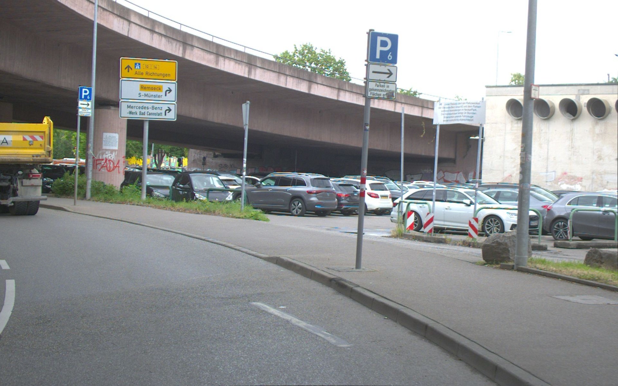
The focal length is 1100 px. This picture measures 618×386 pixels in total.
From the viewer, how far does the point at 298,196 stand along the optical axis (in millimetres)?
43237

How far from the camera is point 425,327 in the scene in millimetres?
10064

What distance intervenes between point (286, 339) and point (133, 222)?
18410 mm

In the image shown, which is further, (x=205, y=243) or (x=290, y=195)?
(x=290, y=195)

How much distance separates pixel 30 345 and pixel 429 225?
82.3ft

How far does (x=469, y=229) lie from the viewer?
1305 inches

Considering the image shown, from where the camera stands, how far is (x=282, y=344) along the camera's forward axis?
9673mm

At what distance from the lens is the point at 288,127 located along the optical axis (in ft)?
223

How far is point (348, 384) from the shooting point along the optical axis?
7.97 metres

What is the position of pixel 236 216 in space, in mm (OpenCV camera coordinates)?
(-1907, 725, 29614)

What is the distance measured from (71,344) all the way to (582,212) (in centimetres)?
2336

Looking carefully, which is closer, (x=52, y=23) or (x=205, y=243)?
(x=205, y=243)

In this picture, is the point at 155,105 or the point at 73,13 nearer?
the point at 155,105

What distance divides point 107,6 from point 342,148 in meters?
39.1

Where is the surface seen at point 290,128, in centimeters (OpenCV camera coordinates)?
(-105, -370, 6820)

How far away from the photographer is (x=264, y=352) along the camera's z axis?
936 cm

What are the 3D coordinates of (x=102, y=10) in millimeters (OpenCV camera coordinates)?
(-8358, -7255, 45155)

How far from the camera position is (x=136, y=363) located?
883 cm

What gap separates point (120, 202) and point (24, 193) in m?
8.50

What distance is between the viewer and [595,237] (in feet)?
100

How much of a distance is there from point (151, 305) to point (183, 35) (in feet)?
134

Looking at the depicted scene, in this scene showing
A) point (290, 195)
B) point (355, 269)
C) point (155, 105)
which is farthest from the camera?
point (290, 195)

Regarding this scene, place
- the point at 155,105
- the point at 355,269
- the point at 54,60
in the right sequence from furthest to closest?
1. the point at 54,60
2. the point at 155,105
3. the point at 355,269
